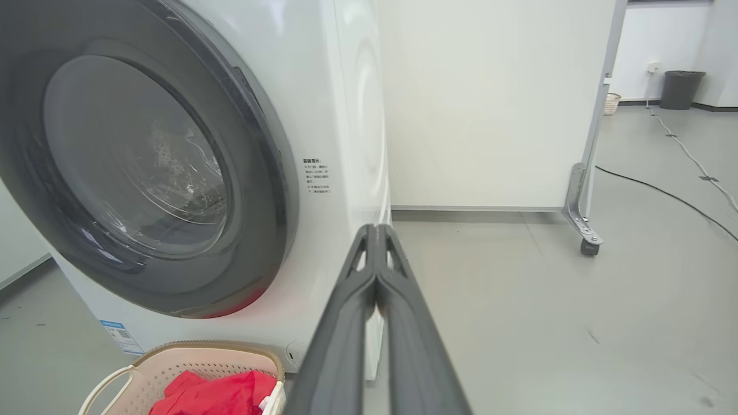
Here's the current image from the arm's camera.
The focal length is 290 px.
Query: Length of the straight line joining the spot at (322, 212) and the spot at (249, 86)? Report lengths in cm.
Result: 15.8 cm
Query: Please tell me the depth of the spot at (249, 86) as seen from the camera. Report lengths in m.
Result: 0.292 m
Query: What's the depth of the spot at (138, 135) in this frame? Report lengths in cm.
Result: 39.4 cm
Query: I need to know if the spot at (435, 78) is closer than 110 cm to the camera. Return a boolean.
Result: true
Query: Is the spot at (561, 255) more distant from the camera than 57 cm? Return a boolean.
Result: true
